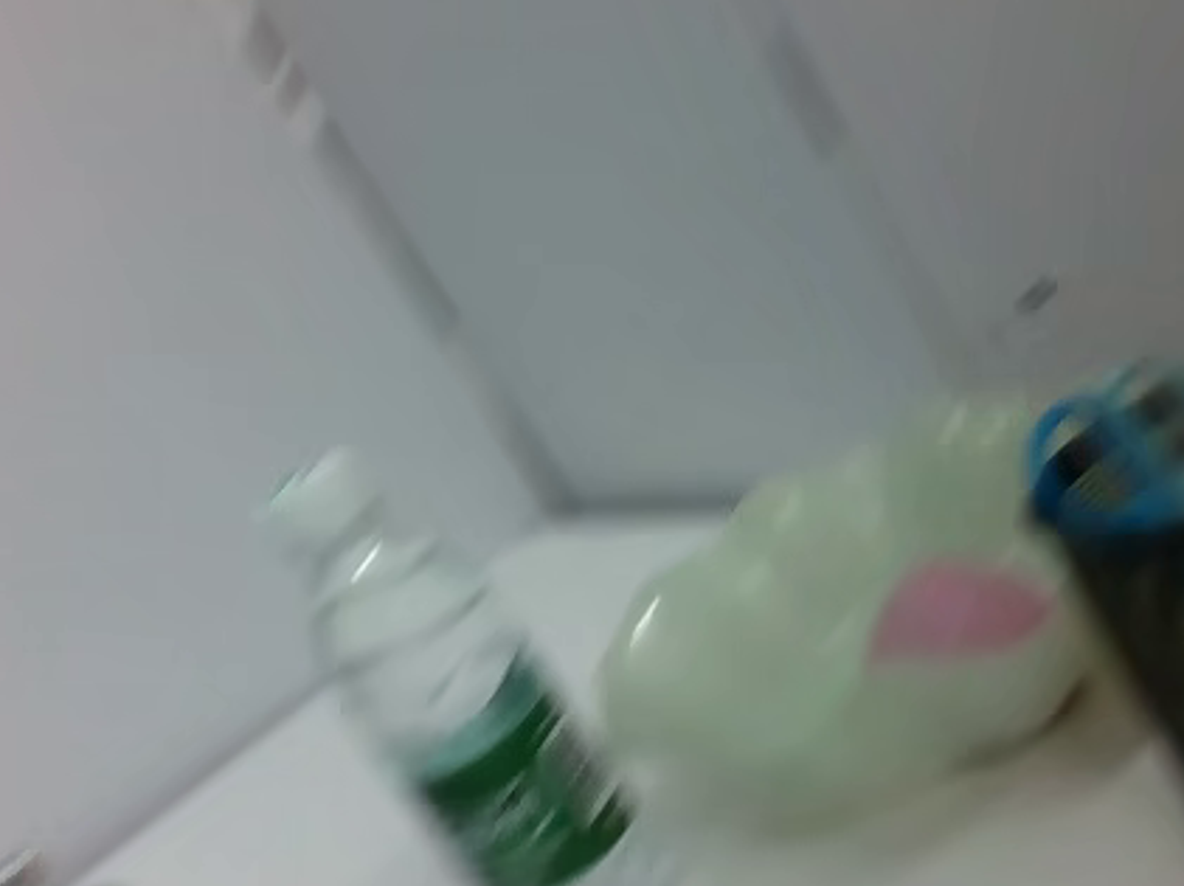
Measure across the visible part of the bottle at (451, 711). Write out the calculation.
Physical span ≈ 5.8 cm
Edge pixels: (378, 758), (538, 657)
Apparent span = sqrt((538 - 378)^2 + (758 - 657)^2) = 189 px
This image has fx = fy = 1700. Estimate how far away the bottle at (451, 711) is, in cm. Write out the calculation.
Depth = focal length * physical span / apparent span = 1700 * 5.8 / 189 = 52.2 cm
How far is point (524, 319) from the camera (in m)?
0.915
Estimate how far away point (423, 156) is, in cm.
88.6
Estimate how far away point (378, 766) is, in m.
0.795
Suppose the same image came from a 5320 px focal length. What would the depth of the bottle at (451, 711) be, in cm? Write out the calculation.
Depth = focal length * physical span / apparent span = 5320 * 5.8 / 189 = 163.3 cm
